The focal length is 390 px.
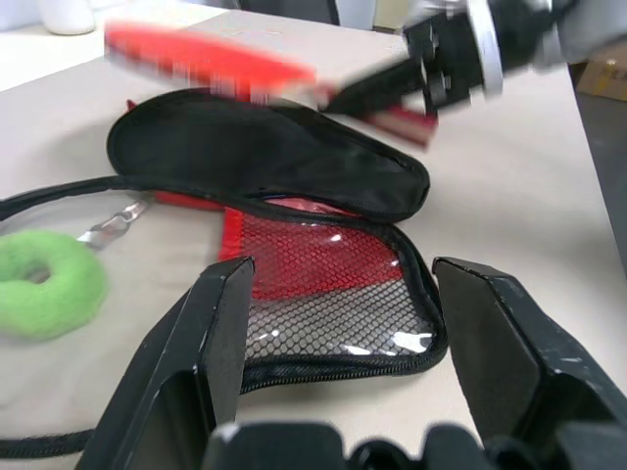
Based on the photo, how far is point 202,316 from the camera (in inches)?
2.70

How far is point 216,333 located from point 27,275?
196 mm

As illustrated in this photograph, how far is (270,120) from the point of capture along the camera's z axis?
370 millimetres

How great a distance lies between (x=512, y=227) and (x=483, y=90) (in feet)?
0.351

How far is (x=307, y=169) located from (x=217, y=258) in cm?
11.1

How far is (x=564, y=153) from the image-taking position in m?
0.380

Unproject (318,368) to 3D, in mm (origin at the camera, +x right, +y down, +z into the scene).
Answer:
(2, 59, 173)

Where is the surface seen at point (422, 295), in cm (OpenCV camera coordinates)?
(6.2, 3.3, 21.9)

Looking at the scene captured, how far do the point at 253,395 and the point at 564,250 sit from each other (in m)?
0.235

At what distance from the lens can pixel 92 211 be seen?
26.5 cm

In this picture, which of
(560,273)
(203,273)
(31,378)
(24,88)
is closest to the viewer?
(203,273)

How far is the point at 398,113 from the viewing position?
0.260m

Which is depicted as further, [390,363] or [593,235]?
[593,235]

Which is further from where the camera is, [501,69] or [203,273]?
[501,69]

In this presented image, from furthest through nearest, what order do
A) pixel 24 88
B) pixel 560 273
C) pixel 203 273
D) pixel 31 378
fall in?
pixel 24 88, pixel 560 273, pixel 31 378, pixel 203 273

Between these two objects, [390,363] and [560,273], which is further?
[560,273]

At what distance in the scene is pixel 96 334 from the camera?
0.647ft

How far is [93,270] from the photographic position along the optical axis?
0.215 m

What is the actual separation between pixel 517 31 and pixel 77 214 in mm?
299

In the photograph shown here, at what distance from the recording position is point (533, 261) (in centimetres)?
26.0

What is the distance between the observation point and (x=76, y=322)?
197 mm

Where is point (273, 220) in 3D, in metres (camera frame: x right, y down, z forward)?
(-0.026, -0.010, 0.255)
